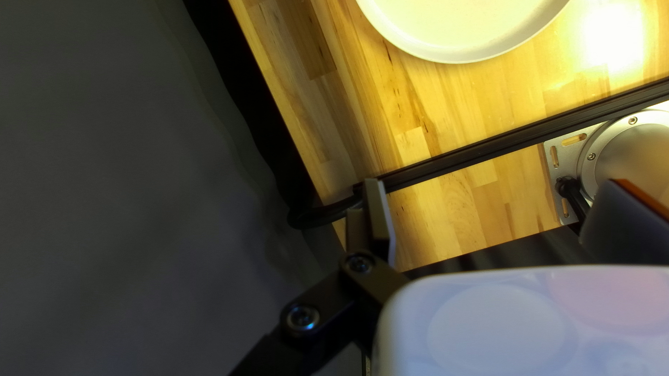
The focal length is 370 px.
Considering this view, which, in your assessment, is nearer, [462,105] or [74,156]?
[74,156]

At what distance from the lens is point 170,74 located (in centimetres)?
46.3

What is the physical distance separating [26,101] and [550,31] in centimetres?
50.6

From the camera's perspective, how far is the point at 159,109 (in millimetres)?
432

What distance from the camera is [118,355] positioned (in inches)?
12.19

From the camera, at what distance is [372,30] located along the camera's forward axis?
1.348ft

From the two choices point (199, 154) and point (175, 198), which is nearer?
point (175, 198)

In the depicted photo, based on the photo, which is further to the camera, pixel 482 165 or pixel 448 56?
pixel 482 165

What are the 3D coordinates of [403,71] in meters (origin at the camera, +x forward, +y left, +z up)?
(0.427, -0.080, 0.142)

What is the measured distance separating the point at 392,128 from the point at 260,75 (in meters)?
0.198

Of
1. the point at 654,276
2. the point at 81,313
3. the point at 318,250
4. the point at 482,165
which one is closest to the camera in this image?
the point at 654,276

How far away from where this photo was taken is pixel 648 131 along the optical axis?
0.389 m

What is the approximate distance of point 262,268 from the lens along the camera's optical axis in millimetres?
511

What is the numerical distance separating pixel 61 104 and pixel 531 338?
39.7cm

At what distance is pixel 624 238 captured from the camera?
0.129 meters

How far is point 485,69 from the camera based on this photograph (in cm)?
42.1

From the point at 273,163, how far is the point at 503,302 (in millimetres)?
545

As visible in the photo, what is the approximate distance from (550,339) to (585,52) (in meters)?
0.457

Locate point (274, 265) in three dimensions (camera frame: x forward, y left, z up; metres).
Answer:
(0.536, 0.086, -0.102)

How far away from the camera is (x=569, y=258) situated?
514mm

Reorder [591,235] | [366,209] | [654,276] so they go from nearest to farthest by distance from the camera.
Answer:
[654,276] < [366,209] < [591,235]

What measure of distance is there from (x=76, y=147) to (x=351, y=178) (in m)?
0.297

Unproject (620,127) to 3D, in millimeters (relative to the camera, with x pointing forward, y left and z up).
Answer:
(420, -323, 76)
